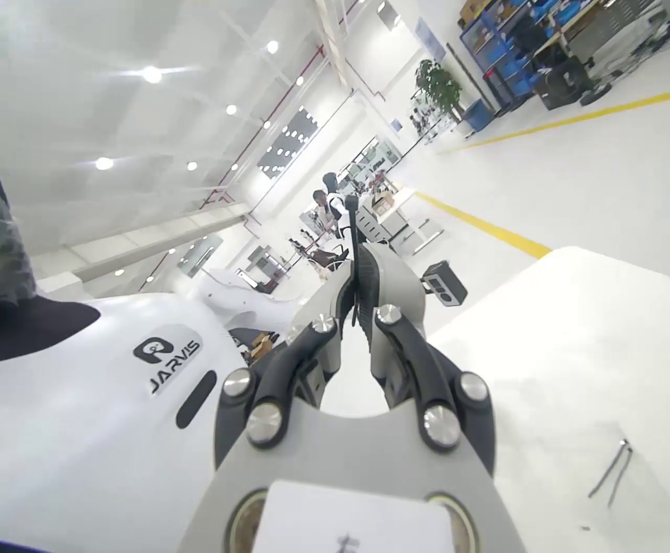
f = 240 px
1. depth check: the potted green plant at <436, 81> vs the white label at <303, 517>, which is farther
the potted green plant
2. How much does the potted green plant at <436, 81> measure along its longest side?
4.0 feet
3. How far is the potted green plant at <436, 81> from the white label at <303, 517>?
19.4 feet
